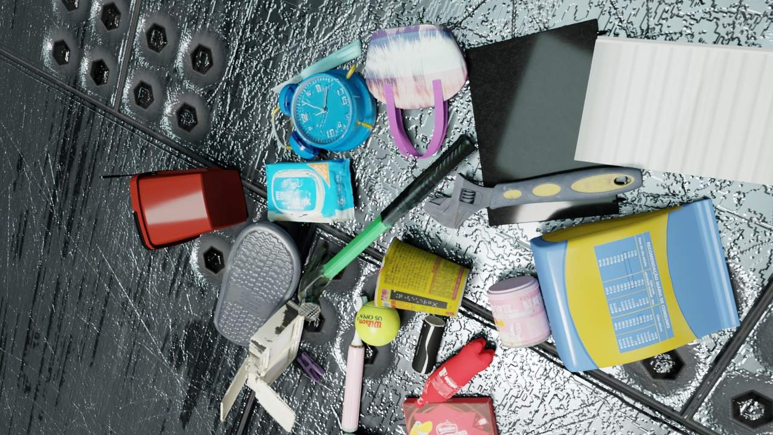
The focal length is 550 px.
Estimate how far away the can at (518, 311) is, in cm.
71.7
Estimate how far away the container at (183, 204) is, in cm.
86.9
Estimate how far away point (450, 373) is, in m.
0.76
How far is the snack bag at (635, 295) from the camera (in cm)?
64.9
